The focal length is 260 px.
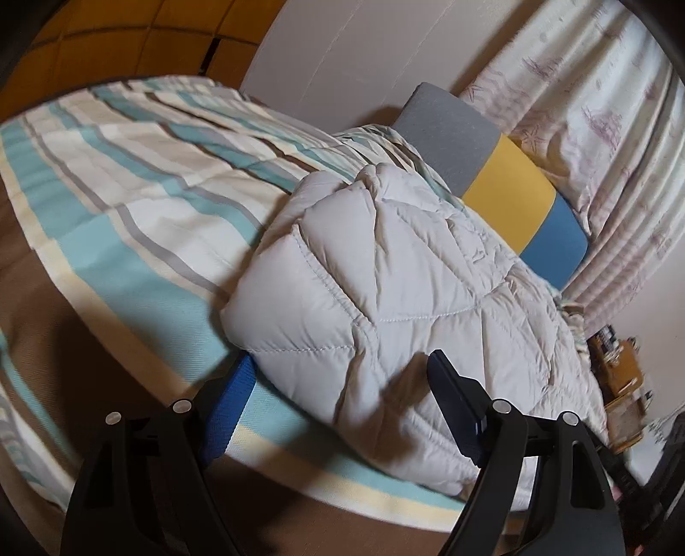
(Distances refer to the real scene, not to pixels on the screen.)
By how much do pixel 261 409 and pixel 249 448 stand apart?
23mm

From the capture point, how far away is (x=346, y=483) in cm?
12.0

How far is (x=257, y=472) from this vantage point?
0.336 ft

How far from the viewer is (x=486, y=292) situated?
0.509ft

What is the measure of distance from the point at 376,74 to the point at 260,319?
4.536 ft

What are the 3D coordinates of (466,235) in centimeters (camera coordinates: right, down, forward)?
(9.4, -3.9, 18.5)

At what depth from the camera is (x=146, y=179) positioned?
19.0cm

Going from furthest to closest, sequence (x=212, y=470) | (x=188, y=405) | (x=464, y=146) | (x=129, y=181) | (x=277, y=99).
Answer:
1. (x=277, y=99)
2. (x=464, y=146)
3. (x=129, y=181)
4. (x=212, y=470)
5. (x=188, y=405)

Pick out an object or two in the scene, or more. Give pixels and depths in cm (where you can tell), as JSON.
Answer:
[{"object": "wooden shelf", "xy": [616, 377]}, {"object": "striped bed", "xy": [127, 205], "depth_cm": 16.1}, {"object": "white quilted comforter", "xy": [385, 274], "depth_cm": 12.8}]

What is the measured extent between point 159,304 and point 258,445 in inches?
3.83

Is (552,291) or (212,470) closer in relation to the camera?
(212,470)

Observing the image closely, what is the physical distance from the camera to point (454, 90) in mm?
919

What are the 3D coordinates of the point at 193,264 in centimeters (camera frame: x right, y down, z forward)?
(-10.1, -1.6, 15.9)

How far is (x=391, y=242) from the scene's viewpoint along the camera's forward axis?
13.9 centimetres

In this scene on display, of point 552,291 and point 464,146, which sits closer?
point 464,146

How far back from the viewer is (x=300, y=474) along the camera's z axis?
0.372 ft

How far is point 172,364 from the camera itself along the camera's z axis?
11.3 cm

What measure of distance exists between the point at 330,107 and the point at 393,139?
1.839 ft
